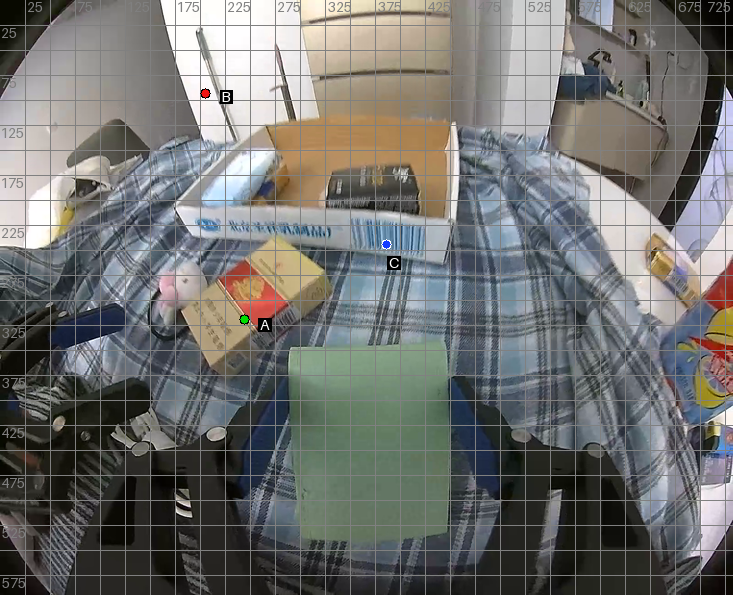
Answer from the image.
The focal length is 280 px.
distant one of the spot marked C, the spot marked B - The spot marked B.
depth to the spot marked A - 15.2 cm.
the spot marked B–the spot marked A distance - 185.0 cm.
